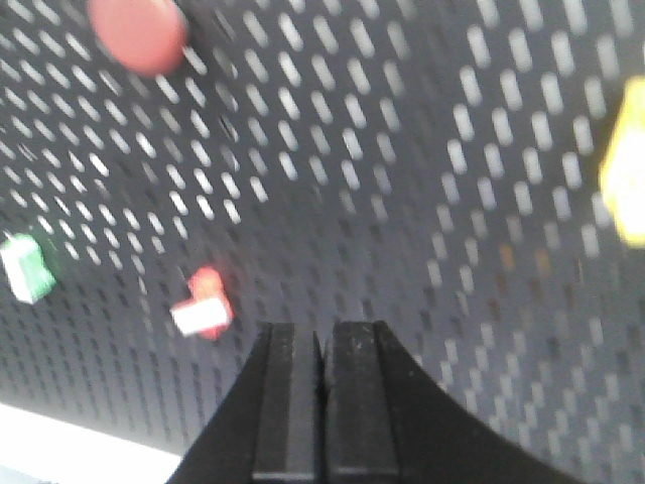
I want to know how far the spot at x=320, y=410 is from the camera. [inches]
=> 3.2
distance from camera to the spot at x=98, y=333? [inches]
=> 14.0
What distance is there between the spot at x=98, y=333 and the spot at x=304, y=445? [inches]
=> 12.9
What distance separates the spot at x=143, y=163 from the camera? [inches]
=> 10.9
